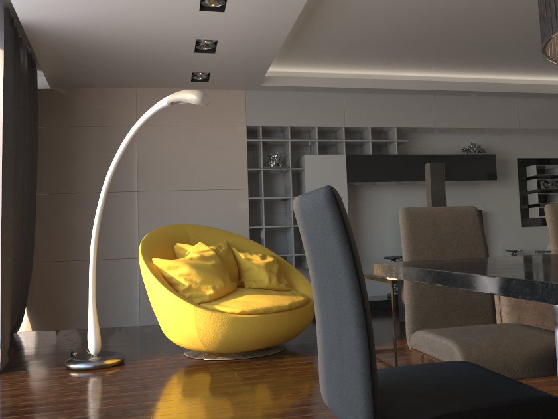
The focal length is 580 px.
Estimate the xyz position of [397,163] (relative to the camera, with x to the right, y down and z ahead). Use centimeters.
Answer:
(139, -54, 675)

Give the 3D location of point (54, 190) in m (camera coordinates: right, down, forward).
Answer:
(-2.31, -0.20, 6.21)

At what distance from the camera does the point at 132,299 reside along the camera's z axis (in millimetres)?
6170

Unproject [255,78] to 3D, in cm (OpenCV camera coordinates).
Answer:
(-24, -135, 600)

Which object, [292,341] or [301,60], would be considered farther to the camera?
[301,60]

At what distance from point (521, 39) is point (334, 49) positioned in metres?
1.82

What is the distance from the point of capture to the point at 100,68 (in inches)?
220

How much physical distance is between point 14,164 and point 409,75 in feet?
14.0

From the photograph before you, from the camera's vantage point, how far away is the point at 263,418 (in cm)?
283

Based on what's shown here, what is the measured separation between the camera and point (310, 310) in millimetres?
4590

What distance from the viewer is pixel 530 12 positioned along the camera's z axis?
479cm

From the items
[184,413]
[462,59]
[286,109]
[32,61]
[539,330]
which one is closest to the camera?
[539,330]

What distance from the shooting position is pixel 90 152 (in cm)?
624

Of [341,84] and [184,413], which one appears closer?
[184,413]

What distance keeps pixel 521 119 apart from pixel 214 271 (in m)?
4.72

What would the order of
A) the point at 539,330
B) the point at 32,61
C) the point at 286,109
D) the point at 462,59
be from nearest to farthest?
the point at 539,330 < the point at 32,61 < the point at 462,59 < the point at 286,109

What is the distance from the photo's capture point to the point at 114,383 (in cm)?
370

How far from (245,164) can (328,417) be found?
399 cm

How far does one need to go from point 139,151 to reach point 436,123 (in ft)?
11.3

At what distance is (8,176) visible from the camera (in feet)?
14.8

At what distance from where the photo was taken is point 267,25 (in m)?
4.51

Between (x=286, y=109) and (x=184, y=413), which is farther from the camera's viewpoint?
(x=286, y=109)

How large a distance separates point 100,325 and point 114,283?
1.47 feet
